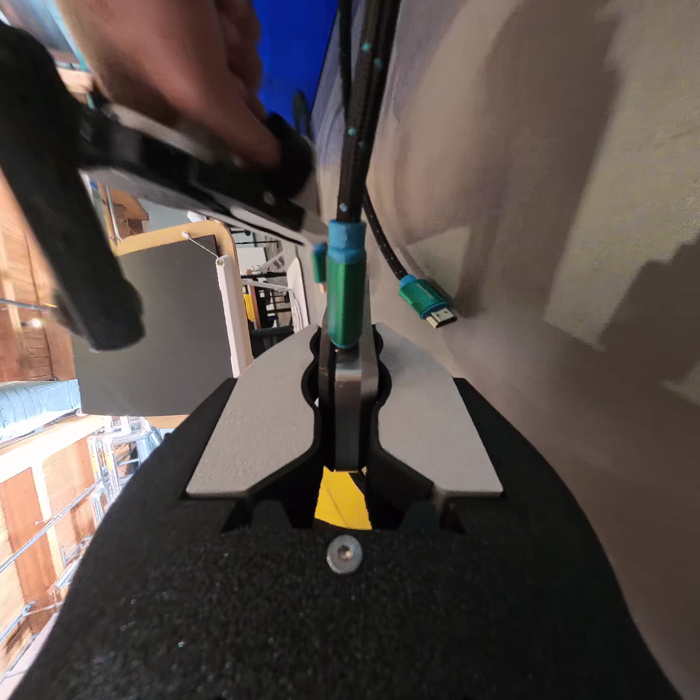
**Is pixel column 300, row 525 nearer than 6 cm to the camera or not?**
nope

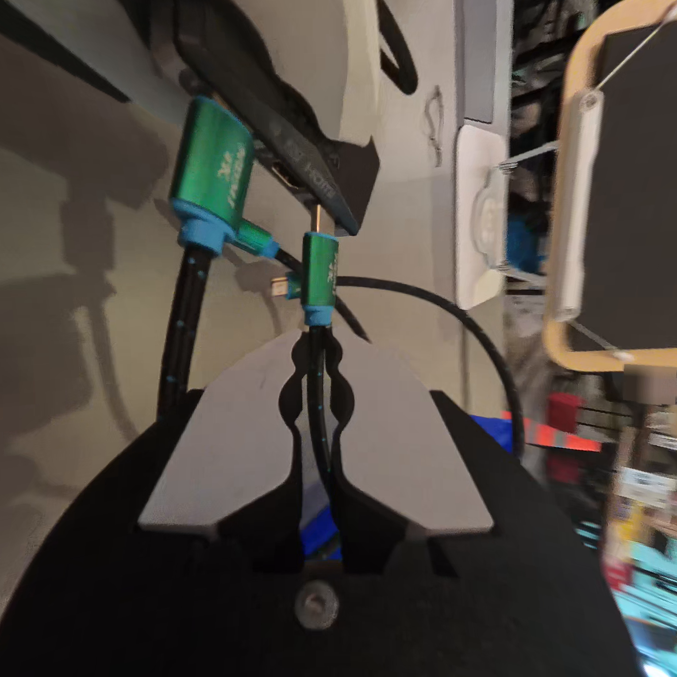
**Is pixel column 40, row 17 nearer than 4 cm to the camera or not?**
nope

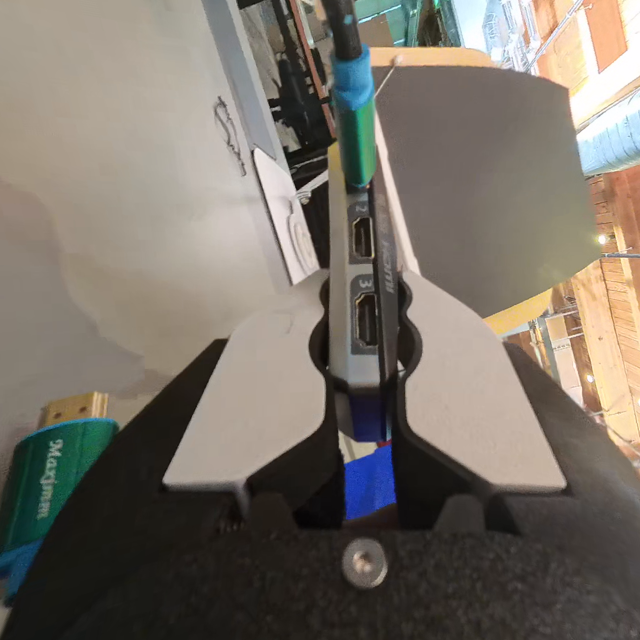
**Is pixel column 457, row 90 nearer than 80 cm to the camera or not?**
yep

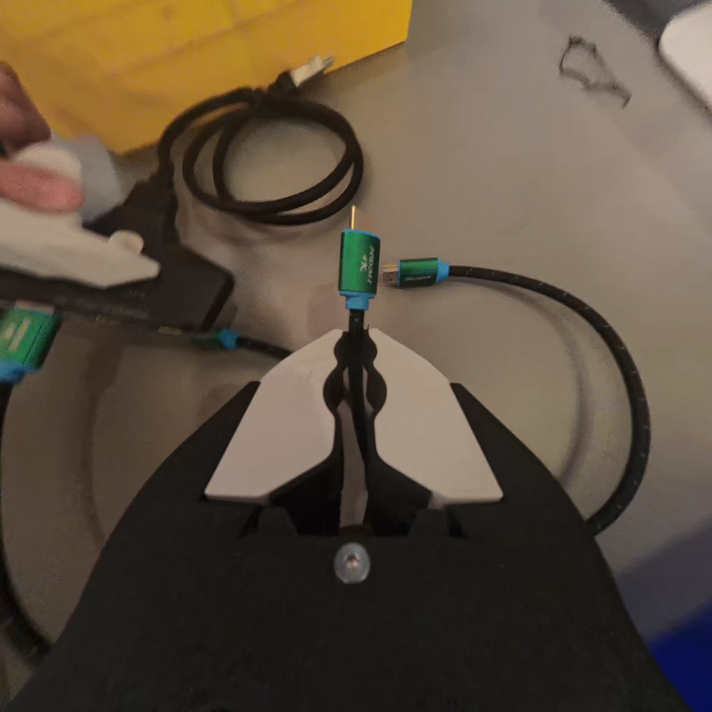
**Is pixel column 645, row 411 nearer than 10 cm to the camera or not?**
nope

